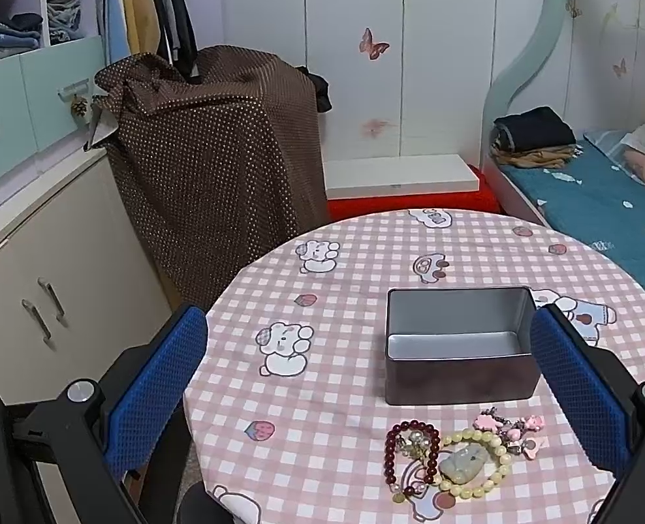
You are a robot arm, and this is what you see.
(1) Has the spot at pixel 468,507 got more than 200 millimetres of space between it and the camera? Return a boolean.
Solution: true
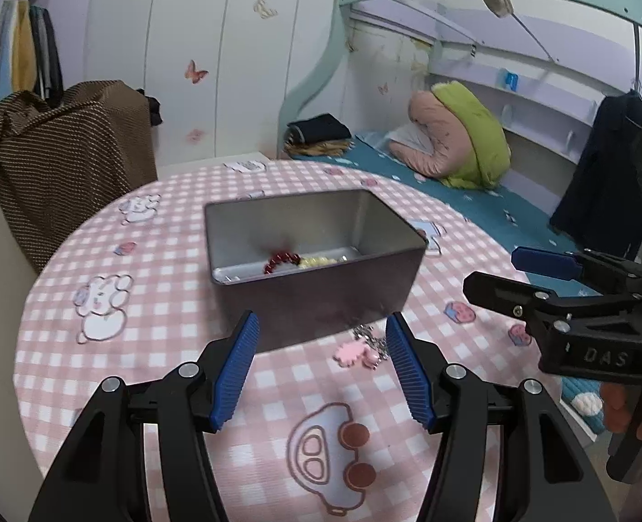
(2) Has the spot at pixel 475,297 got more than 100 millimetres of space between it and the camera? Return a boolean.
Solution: true
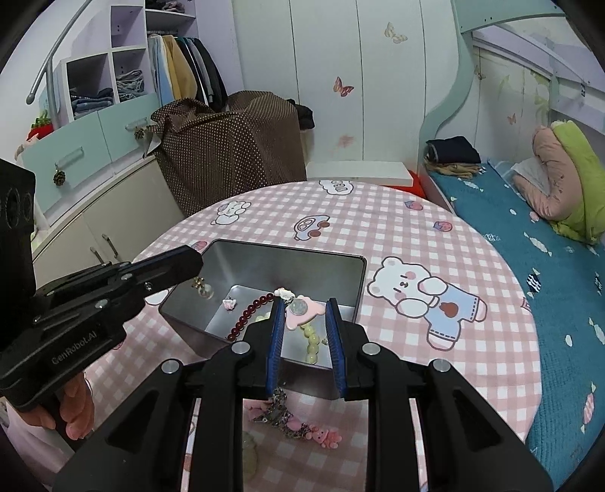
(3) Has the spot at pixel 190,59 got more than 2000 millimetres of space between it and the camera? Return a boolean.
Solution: false
